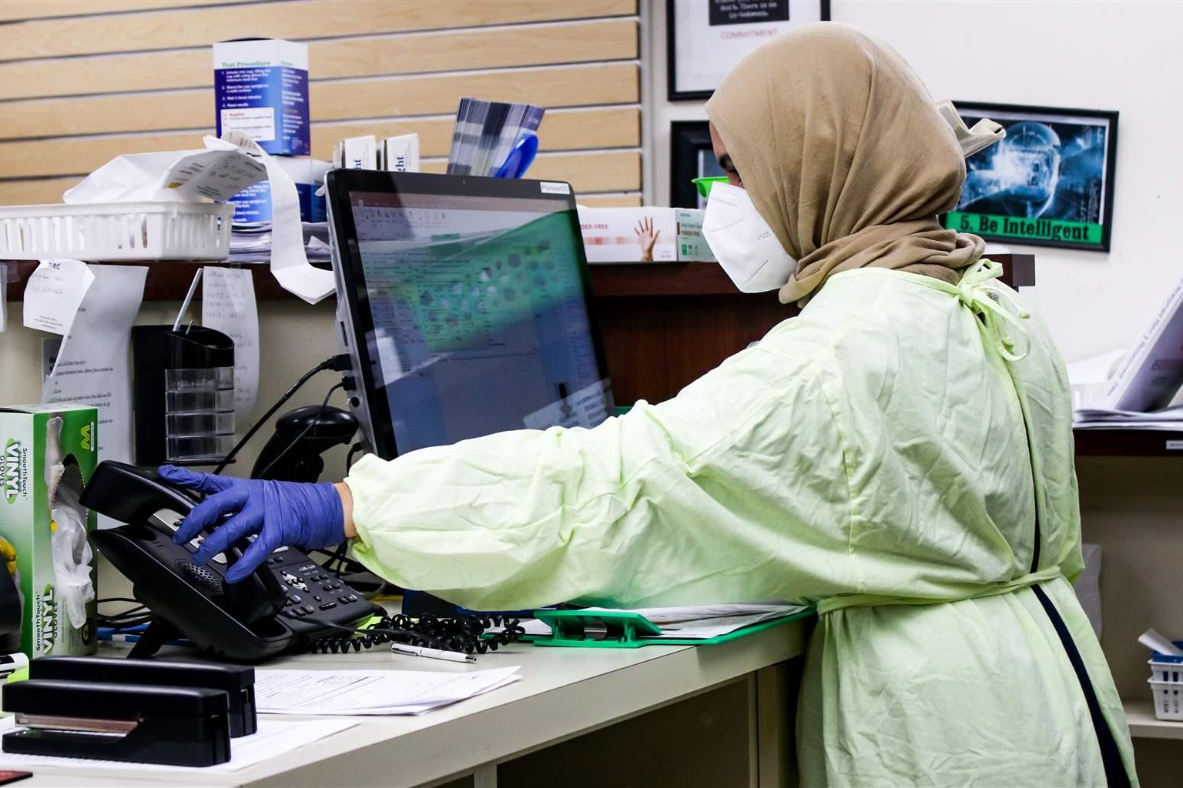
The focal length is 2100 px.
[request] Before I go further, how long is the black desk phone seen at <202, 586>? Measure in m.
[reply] That's around 0.254 meters.
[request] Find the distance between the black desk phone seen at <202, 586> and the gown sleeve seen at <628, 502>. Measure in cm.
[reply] That's roughly 38.7 centimeters.
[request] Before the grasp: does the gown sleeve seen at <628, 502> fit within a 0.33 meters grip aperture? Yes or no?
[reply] Yes
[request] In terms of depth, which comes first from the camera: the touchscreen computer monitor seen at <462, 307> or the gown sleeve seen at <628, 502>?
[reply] Closer: the gown sleeve
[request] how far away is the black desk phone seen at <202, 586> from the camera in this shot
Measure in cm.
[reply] The depth is 185.7 centimeters.
